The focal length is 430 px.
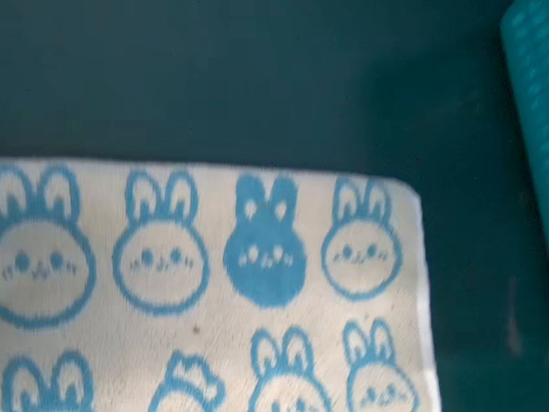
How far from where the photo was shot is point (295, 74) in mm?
281

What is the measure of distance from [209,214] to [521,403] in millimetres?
243

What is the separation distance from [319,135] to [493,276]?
0.154 m

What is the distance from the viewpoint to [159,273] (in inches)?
7.88

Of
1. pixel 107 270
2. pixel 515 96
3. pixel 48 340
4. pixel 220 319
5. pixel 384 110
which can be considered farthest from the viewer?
pixel 515 96

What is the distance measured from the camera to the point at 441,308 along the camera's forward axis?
29.4 centimetres

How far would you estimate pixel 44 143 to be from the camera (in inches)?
7.44

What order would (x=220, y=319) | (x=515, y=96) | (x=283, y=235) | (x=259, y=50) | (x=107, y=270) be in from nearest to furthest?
(x=107, y=270) → (x=220, y=319) → (x=283, y=235) → (x=259, y=50) → (x=515, y=96)

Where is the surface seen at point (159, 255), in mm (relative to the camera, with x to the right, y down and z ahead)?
(-56, 22, 203)

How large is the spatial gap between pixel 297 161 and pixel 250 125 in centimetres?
3.3

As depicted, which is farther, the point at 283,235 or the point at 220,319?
the point at 283,235

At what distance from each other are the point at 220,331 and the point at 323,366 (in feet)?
0.204

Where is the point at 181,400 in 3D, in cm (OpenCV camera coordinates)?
(-4.3, 8.5, 19.0)

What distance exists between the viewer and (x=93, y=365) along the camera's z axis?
174 mm

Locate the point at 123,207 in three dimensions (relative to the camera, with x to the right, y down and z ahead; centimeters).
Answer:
(-7.2, 0.1, 20.0)

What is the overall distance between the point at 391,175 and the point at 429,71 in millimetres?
87

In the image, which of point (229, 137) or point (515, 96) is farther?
point (515, 96)

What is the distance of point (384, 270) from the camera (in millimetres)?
272

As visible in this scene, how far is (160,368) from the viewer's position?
0.189 metres

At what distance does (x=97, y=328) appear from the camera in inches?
7.05

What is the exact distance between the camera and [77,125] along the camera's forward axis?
20.0 centimetres

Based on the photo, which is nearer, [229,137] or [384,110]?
[229,137]

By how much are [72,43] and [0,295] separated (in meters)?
0.120
